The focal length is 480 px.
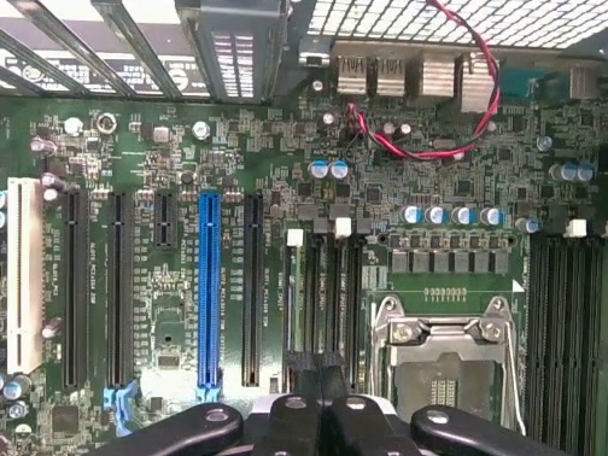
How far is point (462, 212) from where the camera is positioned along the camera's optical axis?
230mm

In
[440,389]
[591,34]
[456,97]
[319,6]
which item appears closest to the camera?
[319,6]

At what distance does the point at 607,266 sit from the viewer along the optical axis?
0.24m

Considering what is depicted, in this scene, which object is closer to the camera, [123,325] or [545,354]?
[123,325]

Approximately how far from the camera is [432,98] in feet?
0.69

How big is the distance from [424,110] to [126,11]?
153 mm

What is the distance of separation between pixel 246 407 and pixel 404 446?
15.6 centimetres

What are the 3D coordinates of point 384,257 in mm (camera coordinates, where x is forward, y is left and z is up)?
(234, -39, -14)

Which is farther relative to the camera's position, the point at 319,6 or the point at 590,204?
the point at 590,204

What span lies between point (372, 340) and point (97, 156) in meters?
0.15

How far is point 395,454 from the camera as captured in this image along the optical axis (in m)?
0.09

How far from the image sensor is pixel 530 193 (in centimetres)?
24.1

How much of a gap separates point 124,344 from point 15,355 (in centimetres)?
4.6

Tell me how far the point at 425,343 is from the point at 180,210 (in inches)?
5.24

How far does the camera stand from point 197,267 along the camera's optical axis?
22.5cm

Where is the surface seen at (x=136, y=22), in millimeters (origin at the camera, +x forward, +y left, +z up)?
(130, 47, 57)

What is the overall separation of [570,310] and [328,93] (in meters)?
0.16

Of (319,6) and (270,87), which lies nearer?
(319,6)

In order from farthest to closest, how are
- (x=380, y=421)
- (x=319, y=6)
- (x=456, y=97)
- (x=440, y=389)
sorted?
(x=440, y=389) → (x=456, y=97) → (x=319, y=6) → (x=380, y=421)

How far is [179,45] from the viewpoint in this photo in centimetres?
14.7

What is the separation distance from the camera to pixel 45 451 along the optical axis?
0.22 meters

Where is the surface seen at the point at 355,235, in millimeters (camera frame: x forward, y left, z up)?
(218, -23, -3)

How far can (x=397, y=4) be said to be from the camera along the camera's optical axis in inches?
6.20
